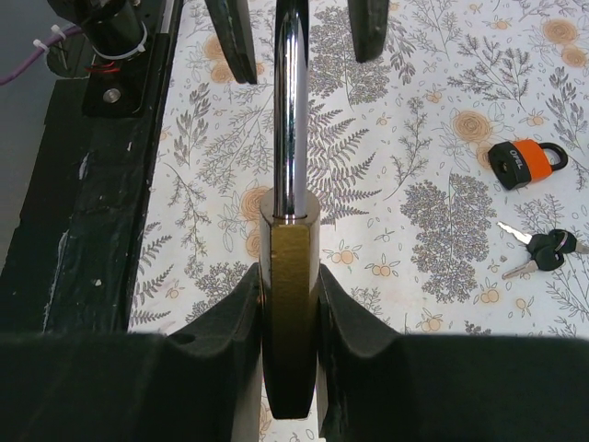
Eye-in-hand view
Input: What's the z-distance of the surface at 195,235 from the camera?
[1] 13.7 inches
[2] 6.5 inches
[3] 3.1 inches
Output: [1] 13.7 inches
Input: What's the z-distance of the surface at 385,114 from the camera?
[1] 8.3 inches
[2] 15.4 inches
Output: [2] 15.4 inches
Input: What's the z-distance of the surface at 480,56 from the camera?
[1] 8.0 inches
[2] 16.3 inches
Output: [2] 16.3 inches
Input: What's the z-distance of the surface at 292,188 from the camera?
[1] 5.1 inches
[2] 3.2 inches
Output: [2] 3.2 inches
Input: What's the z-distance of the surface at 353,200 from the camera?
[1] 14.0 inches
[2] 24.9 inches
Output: [1] 14.0 inches
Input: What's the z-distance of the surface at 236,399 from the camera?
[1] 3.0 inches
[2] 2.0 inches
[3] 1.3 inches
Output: [1] 3.0 inches
